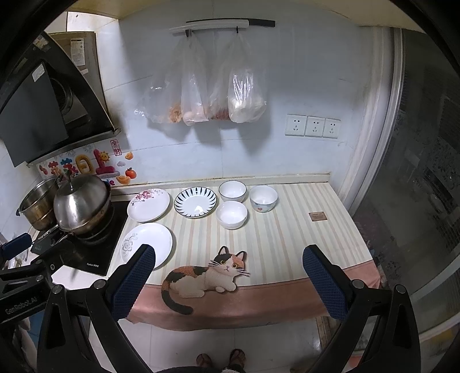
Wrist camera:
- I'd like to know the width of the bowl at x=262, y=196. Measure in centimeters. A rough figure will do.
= 11
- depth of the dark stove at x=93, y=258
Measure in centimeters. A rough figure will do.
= 53
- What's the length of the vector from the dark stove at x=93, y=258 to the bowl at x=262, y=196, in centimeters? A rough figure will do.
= 77
